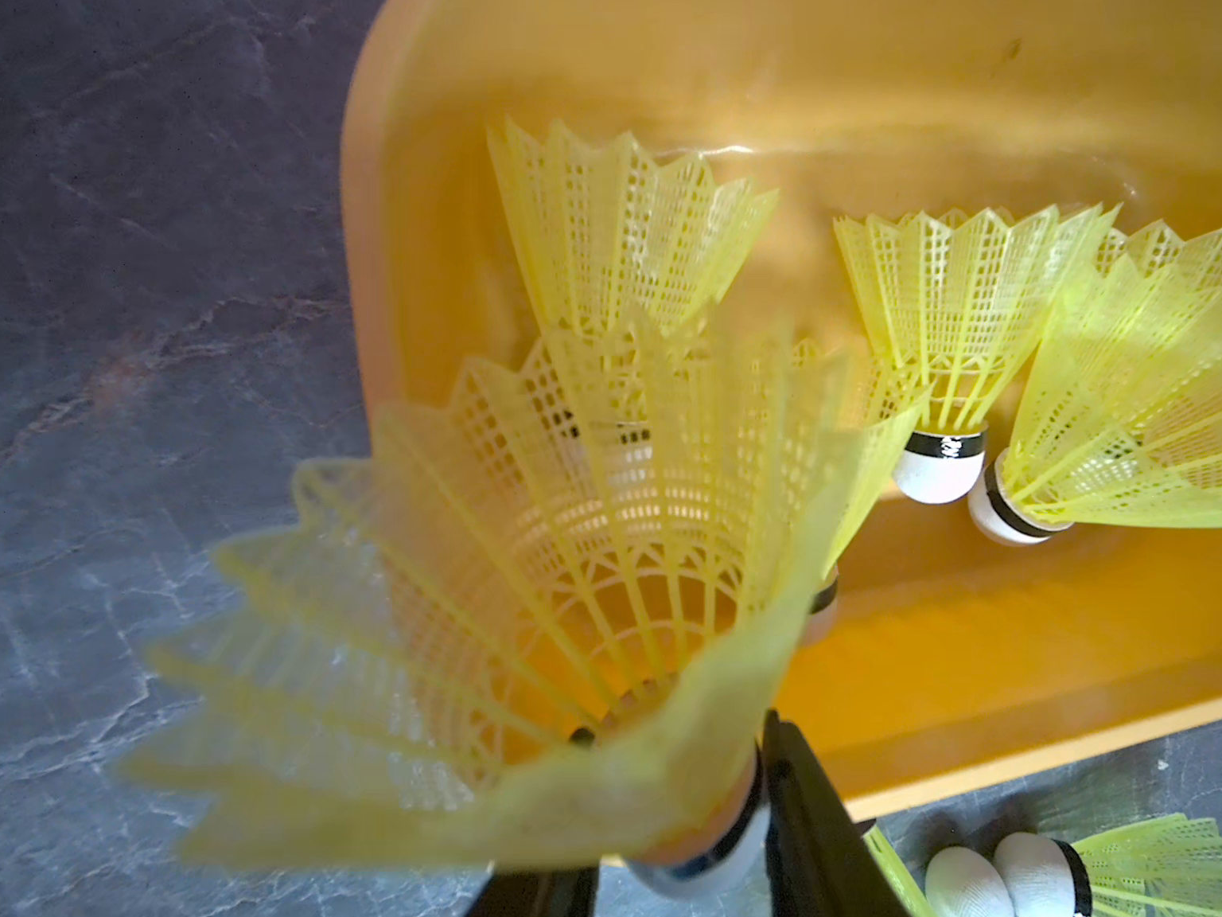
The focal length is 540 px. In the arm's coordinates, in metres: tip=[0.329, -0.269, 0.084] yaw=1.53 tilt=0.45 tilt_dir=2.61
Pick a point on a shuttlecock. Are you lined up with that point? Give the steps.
Shuttlecock: at (1161, 871)
Where the gripper would land: (633, 604)
Offset right in the image: about 0.177 m
Offset up in the image: about -0.092 m
Image right, in the arm's axes = (cos(yaw), sin(yaw)) = (cos(1.53), sin(1.53)) = (0.041, 0.999)
Image up, in the arm's axes = (-sin(yaw), cos(yaw)) = (-0.999, 0.041)
Move = offset right * image right + offset up * image up = 0.177 * (0.041, 0.999) + (-0.092) * (-0.999, 0.041) = (0.099, 0.173) m
New position = tip + move = (0.329, -0.269) + (0.099, 0.173) = (0.428, -0.096) m
Distance to move = sqrt(0.099^2 + 0.173^2) = 0.199 m
Lined up (within 0.02 m)? 0.199 >= 0.02, so no
